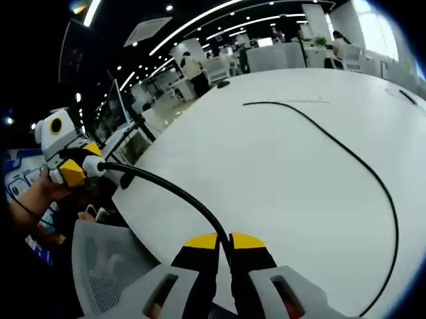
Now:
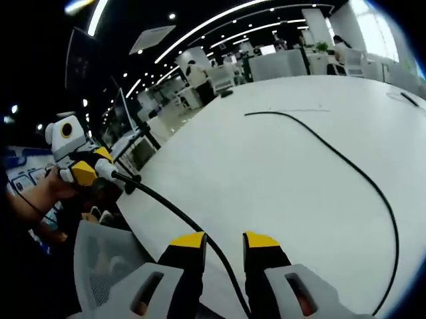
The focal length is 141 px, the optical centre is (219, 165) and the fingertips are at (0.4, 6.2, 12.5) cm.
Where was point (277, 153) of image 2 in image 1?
[279, 143]
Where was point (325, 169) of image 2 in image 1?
[328, 160]
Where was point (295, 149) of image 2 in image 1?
[297, 139]
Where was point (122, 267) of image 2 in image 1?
[122, 267]
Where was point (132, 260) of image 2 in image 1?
[132, 257]
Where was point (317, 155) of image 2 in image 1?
[320, 145]
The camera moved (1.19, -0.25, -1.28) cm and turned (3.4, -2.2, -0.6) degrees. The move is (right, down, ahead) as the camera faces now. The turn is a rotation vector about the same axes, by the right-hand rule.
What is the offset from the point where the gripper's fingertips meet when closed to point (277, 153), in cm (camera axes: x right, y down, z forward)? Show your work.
In image 1: (279, 143)
Lens distortion: small
With the camera's turn undone = (279, 143) rotated by (-3.4, 2.2, 0.6) degrees = (285, 152)
Disparity in x = 285 - 277 = 8 px, too small to triangulate
Depth by eye ≈ 31.1 cm
Right of the camera ≈ 13.7 cm
Down from the camera ≈ -2.9 cm
From the fingertips = (right, down, depth) - fingertips = (13.7, -2.9, 31.1) - (0.4, 6.2, 12.5) = (13.3, -9.1, 18.6) cm
Between the fingers? no
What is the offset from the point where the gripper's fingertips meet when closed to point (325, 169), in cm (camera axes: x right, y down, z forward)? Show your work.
In image 1: (328, 160)
Lens distortion: too large to triangulate
Depth by eye ≈ 21.8 cm
Right of the camera ≈ 20.7 cm
Down from the camera ≈ 0.8 cm
From the fingertips = (right, down, depth) - fingertips = (20.7, 0.8, 21.8) - (0.4, 6.2, 12.5) = (20.3, -5.4, 9.3) cm
Between the fingers? no
